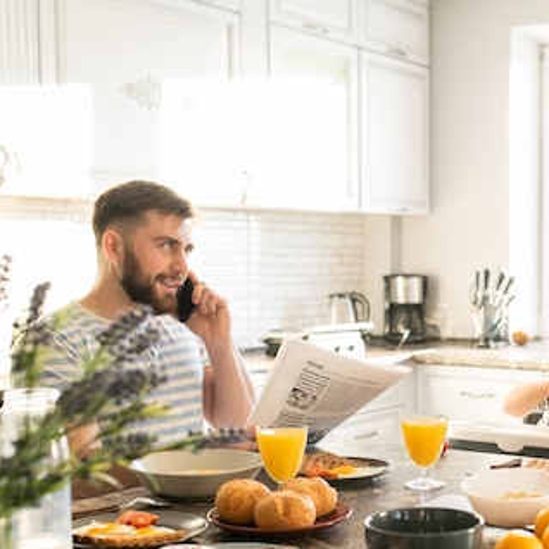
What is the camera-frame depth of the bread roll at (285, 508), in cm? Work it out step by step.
Edge pixels: (253, 511), (316, 511)
Real span across the view ≈ 9.4 cm
Apparent span = 316 - 253 = 63 px
Focal length ≈ 1090 px
Depth = focal length * real span / apparent span = 1090 * 9.4 / 63 = 162.6 cm
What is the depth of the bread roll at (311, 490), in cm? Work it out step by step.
Edge pixels: (291, 479), (334, 511)
Real span across the view ≈ 8.5 cm
Apparent span = sqrt((334 - 291)^2 + (511 - 479)^2) = 54 px
Depth = focal length * real span / apparent span = 1090 * 8.5 / 54 = 171.6 cm
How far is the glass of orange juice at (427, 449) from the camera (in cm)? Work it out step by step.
Edge pixels: (423, 415), (423, 491)
Real span across the view ≈ 14.3 cm
Apparent span = 491 - 415 = 76 px
Depth = focal length * real span / apparent span = 1090 * 14.3 / 76 = 205.1 cm
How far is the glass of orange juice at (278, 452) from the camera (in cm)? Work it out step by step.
Edge pixels: (281, 427), (281, 484)
Real span across the view ≈ 9.9 cm
Apparent span = 484 - 427 = 57 px
Depth = focal length * real span / apparent span = 1090 * 9.9 / 57 = 189.3 cm
